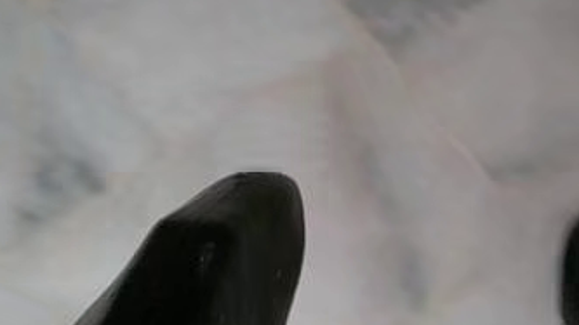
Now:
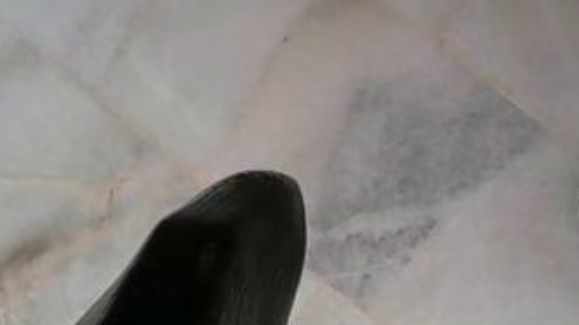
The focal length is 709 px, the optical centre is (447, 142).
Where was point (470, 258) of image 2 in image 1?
[516, 31]
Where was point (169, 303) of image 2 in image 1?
on the gripper
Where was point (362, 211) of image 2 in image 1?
out of view
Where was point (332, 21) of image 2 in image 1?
out of view
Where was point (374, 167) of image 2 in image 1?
out of view
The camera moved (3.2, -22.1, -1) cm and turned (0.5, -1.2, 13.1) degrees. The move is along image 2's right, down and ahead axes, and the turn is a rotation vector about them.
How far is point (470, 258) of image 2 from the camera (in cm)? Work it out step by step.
Match in image 1: (516, 31)
Lens distortion: small
With the camera's turn undone = (516, 31) rotated by (-0.5, 1.2, -13.1) degrees = (504, 23)
Parallax in y = 23 - 258 = -235 px
Pixels from centre = 23 - 142 = -119 px
Depth = (focal length * move down - pixels from centre * move ahead) / parallax = (709 * (-22.1) - (-119) * (-1)) / (-235) = (-15668.9 - 119) / (-235) = -15787.9 / (-235) = 67.2 cm
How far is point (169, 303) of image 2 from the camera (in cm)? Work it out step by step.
Match in image 1: it moves with the camera, so can't triangulate
Estimated depth ≈ 6.4 cm
